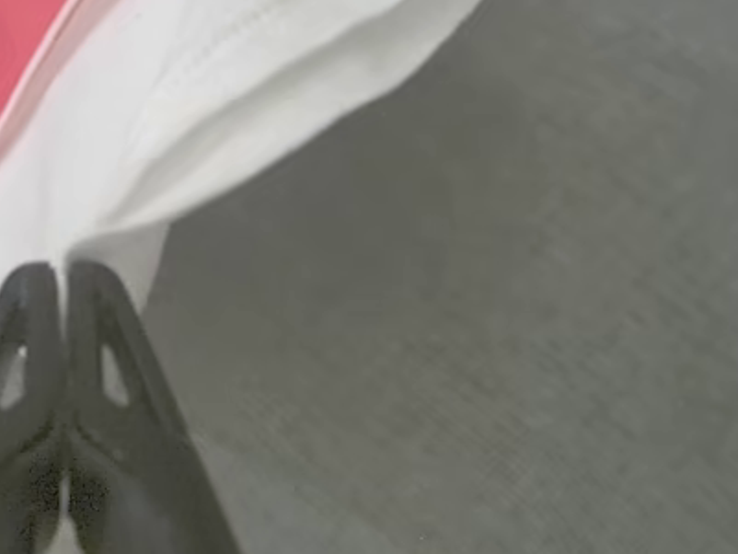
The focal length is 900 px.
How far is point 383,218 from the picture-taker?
0.659 ft

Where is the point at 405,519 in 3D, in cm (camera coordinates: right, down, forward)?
(0.6, 4.3, 17.4)

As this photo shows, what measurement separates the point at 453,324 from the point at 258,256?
0.04 m

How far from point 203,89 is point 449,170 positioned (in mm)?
84

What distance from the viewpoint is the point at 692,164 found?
204 mm

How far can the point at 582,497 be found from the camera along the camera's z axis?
0.580 feet

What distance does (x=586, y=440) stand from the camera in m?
0.18

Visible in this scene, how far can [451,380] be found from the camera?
0.18 m

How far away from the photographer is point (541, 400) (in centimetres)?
18.4

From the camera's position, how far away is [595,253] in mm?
196

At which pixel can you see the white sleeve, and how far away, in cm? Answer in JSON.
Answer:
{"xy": [297, 6], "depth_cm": 14.5}

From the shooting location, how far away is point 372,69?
5.61 inches

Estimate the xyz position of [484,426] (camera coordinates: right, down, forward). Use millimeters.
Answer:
(20, 27, 182)

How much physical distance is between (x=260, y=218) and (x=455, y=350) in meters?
0.05
